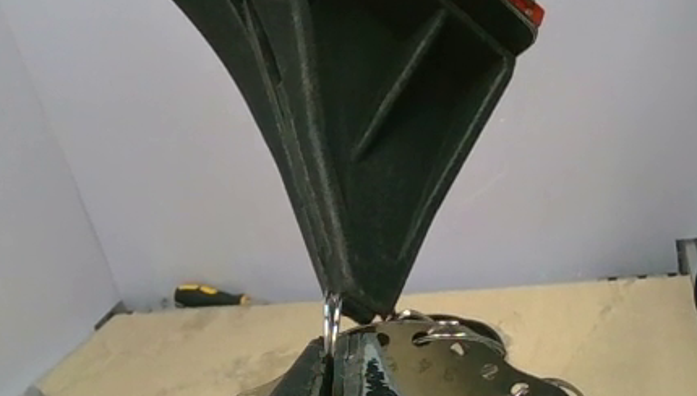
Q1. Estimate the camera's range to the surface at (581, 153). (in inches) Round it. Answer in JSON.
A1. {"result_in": 28}

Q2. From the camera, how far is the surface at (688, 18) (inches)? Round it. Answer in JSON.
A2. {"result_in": 25}

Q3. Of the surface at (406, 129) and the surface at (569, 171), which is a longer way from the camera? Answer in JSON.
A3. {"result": "surface at (569, 171)"}

